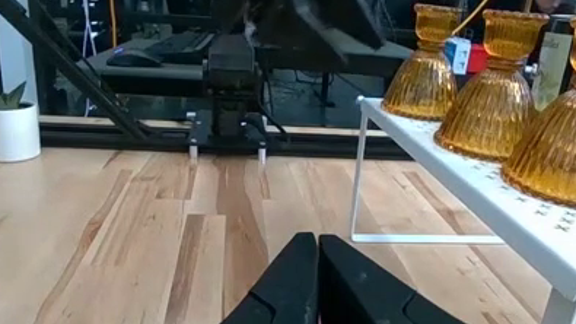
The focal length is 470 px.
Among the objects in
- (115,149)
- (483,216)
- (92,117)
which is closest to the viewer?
(483,216)

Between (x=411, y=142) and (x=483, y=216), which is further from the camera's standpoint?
(x=411, y=142)

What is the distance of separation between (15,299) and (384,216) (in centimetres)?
39.3

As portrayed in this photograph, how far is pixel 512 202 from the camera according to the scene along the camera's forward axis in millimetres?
237

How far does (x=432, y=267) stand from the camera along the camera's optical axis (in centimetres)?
46.5

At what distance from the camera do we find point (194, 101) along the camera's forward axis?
3.597ft

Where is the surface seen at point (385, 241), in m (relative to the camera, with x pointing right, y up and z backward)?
(0.105, -0.086, -0.512)

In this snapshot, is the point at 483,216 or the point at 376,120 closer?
the point at 483,216

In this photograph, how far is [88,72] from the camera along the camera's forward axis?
72.4cm

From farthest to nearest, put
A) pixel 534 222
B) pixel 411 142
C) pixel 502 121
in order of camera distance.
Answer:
pixel 411 142
pixel 502 121
pixel 534 222

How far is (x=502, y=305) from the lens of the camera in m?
0.411

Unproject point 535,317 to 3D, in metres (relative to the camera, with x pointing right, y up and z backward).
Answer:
(0.209, -0.131, -0.398)

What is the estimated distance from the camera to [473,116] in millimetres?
312

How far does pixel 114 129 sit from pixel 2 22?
0.739 ft

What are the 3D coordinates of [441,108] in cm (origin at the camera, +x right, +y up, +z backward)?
(12.5, 4.3, -39.0)

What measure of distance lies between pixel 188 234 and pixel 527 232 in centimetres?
35.9

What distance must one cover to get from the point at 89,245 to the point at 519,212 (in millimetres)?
388

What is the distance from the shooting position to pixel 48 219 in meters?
0.506

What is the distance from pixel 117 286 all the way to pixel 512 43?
1.162 feet

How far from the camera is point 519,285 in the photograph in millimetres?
446

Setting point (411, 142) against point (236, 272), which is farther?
point (236, 272)

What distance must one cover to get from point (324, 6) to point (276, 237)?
0.238 meters

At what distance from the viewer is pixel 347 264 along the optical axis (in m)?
0.086
